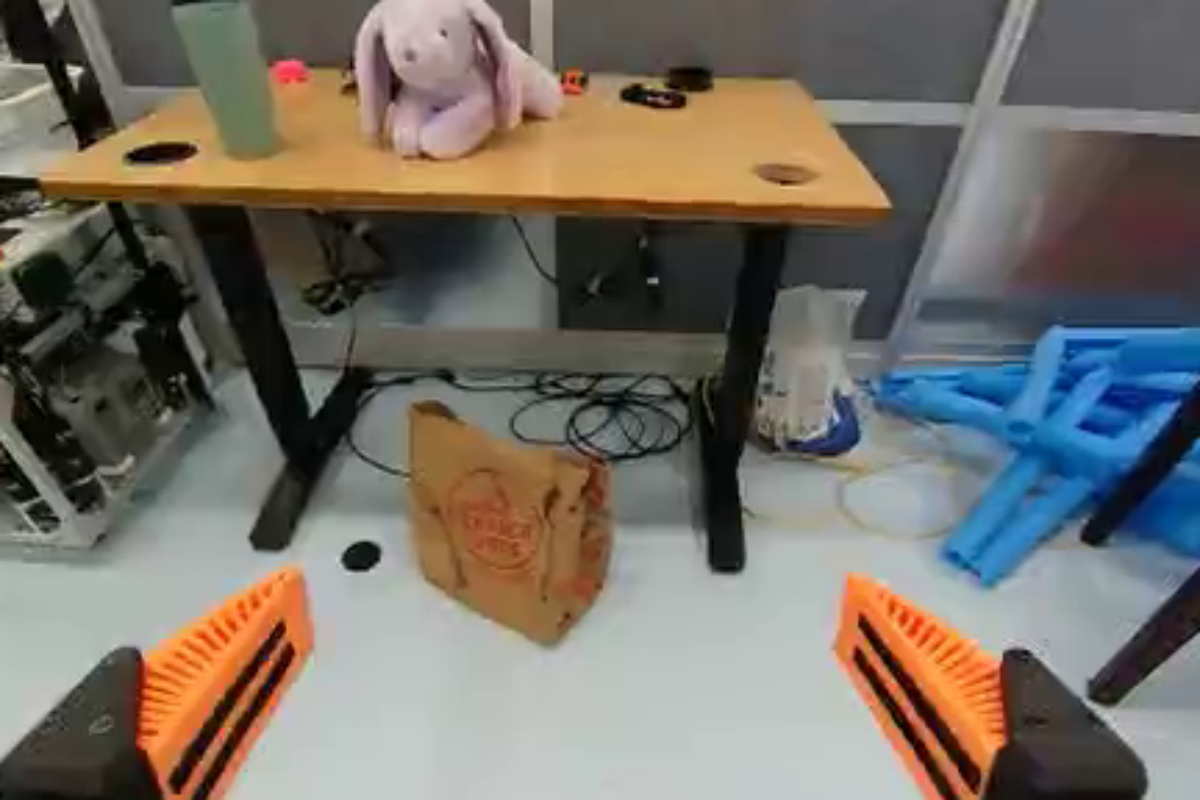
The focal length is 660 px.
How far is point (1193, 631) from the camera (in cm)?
91.5
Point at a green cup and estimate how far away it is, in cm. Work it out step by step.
Position in the image: (226, 68)
Opposite edges: (194, 78), (264, 58)
Size in the image = sqrt((264 - 194)**2 + (78 - 58)**2) = 73 px
Real size ~ 8.5 cm
Depth = focal length * real size / size in the image = 660 * 8.5 / 73 = 76.8 cm
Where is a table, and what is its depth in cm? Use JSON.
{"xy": [645, 176], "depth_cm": 84.2}
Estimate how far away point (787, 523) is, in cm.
135.4
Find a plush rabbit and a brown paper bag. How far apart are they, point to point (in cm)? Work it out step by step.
Plush rabbit: pixel (445, 68), depth ~ 80.7 cm
Brown paper bag: pixel (512, 540), depth ~ 108.8 cm
Offset across the image ~ 61.9 cm
Depth offset = 108.8 - 80.7 = 28.1 cm
Distance = sqrt(offset across the image**2 + depth offset**2) = sqrt(61.9**2 + 28.1**2) = 68.0 cm
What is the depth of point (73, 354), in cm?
114.2
